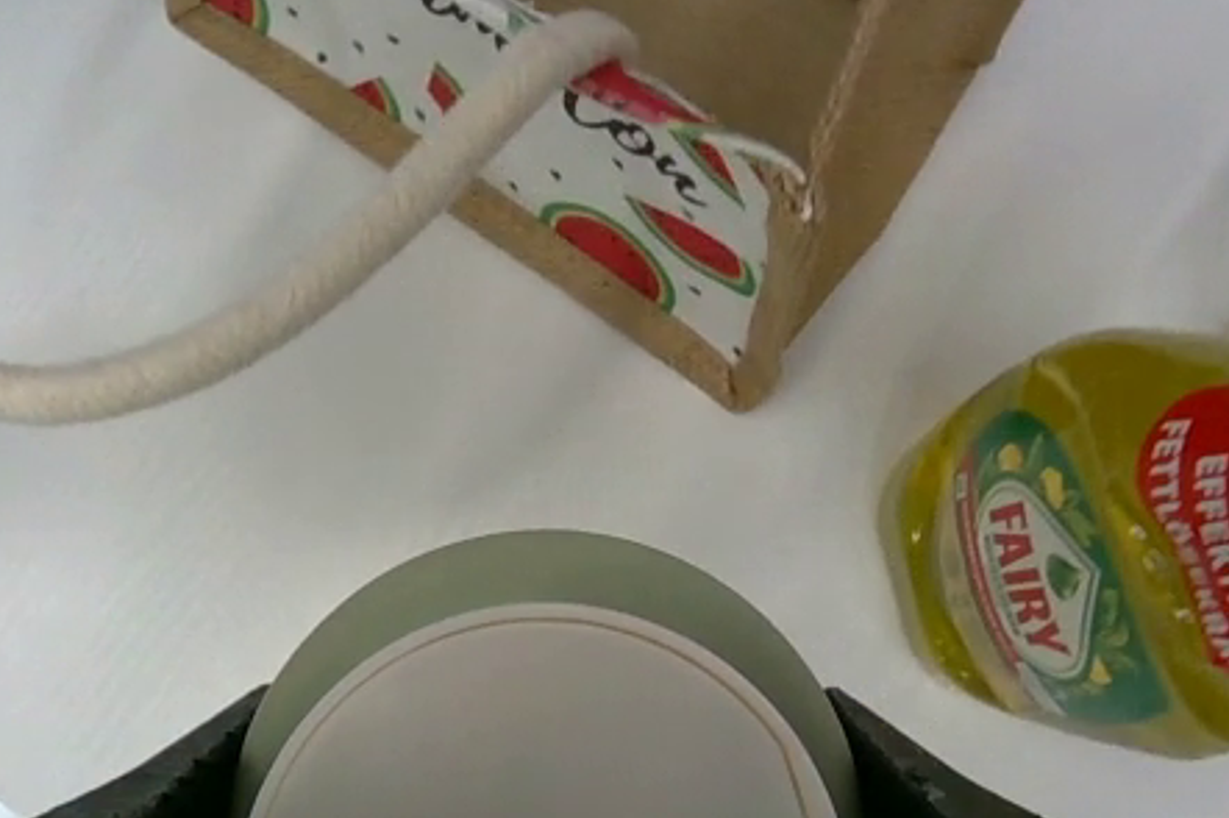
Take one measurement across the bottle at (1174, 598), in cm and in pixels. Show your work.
True span ≈ 8.4 cm
Edges: (1174, 335), (1174, 755)
Span in pixels = 755 - 335 = 420 px
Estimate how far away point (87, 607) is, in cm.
33.7
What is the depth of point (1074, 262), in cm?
33.9
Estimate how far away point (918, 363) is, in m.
0.34
